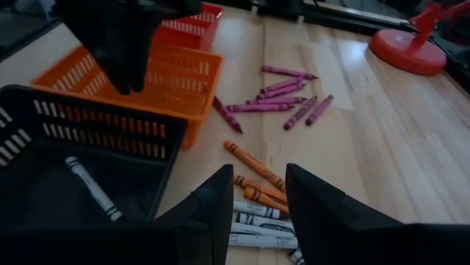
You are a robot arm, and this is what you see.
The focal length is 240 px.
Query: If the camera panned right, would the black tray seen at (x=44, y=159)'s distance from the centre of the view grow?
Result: Yes.
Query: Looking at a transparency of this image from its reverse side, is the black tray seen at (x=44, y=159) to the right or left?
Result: Right.
